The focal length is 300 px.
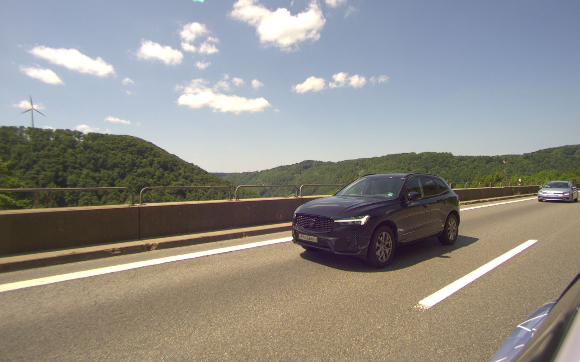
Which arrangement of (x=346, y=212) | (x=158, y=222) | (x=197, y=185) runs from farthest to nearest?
1. (x=197, y=185)
2. (x=158, y=222)
3. (x=346, y=212)

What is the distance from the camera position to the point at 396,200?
5.49m

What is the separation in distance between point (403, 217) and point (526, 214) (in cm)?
1057

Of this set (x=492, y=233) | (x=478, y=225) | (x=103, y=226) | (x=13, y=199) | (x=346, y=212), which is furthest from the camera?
(x=13, y=199)

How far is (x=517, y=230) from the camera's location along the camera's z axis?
28.0 ft

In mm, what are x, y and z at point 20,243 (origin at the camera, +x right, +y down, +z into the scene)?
(-4726, 1130, 5348)

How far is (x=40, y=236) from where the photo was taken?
5.51 meters

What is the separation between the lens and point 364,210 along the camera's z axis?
204 inches

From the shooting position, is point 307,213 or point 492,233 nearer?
point 307,213

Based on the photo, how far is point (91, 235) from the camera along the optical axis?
19.8ft

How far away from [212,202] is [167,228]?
1.29 metres

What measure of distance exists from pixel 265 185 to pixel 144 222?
11.7 ft

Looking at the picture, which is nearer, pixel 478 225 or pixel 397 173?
pixel 397 173

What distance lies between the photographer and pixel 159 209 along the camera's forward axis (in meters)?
6.89

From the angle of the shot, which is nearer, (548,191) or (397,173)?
(397,173)

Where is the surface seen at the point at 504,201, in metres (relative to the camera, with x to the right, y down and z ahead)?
(14.05, 1.47, 19.26)

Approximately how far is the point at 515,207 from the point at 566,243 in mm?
9690

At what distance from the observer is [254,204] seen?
860 centimetres

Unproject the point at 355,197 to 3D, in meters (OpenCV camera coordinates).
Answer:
(1.36, 0.38, 5.87)

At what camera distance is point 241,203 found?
27.4 feet

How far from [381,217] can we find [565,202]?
66.7 ft

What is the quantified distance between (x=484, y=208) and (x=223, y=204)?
1309cm

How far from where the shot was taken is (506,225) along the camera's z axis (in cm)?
956
